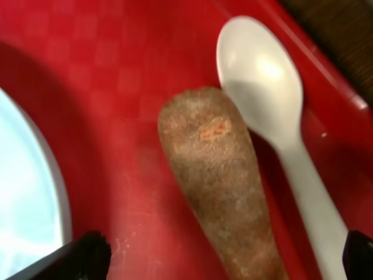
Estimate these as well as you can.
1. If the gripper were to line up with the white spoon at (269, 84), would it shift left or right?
Right.
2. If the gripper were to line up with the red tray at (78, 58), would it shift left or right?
Left.
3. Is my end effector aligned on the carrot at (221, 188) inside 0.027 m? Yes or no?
Yes.
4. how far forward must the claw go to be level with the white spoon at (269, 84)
Roughly 54 mm.
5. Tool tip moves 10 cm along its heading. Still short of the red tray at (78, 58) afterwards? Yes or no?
No.
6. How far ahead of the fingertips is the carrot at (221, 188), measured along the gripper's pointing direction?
Roughly 16 mm.
